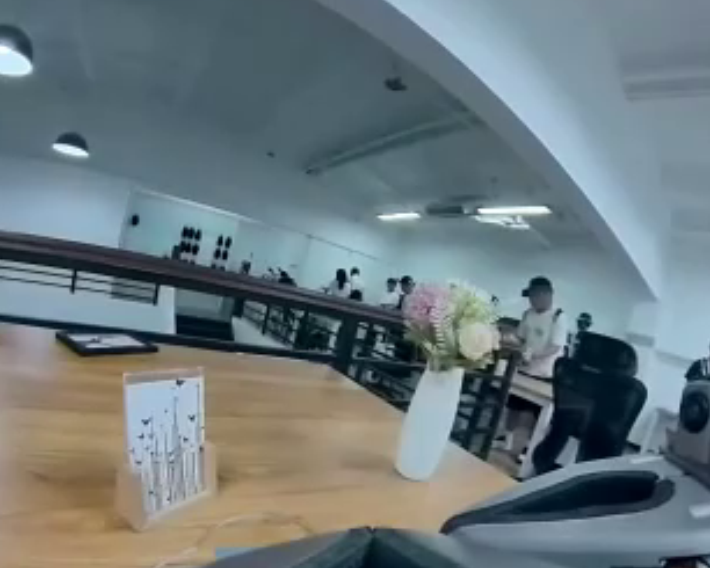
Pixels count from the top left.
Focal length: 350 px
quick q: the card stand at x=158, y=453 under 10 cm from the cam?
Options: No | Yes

No

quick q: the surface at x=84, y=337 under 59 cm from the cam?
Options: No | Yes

No

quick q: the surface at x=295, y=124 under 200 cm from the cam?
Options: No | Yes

No

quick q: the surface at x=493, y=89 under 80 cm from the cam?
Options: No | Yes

No

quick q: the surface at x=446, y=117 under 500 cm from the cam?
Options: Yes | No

Yes

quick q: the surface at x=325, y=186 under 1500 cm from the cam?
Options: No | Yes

Yes

